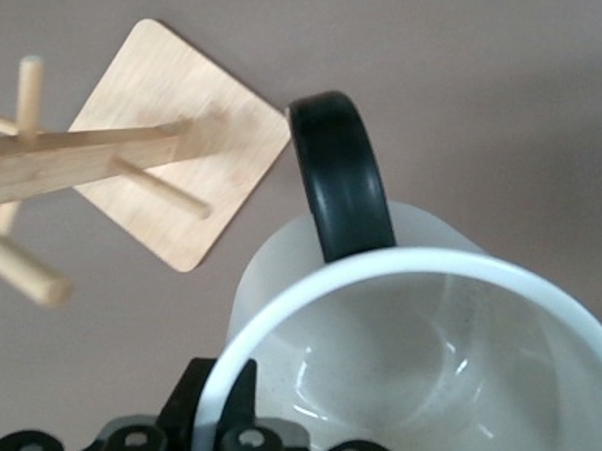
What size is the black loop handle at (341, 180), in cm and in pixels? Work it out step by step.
Physical size ≈ 3.6 cm
Edge pixels: (320, 95), (360, 252)
Apparent size = sqrt((360 - 320)^2 + (252 - 95)^2) = 162 px
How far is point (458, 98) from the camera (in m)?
0.465
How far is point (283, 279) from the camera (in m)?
0.128
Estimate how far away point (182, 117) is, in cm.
50.0
